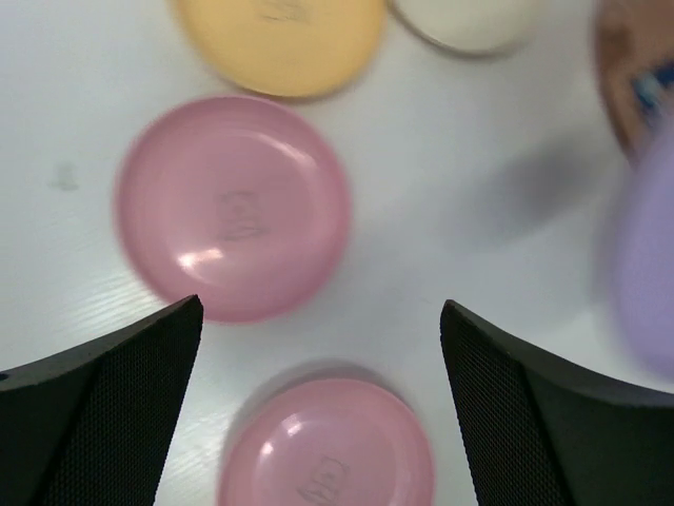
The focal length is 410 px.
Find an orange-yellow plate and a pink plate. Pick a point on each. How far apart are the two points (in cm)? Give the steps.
Orange-yellow plate: pixel (281, 47), depth ≈ 38.8 cm
Pink plate: pixel (235, 202), depth ≈ 37.6 cm
Offset across the image ≈ 15.4 cm
Depth offset = 38.8 - 37.6 = 1.2 cm
Distance = √(offset across the image² + depth offset²) = √(15.4² + 1.2²) = 15.4 cm
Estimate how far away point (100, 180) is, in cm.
35.1
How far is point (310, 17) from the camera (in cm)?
39.5
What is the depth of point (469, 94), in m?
0.438
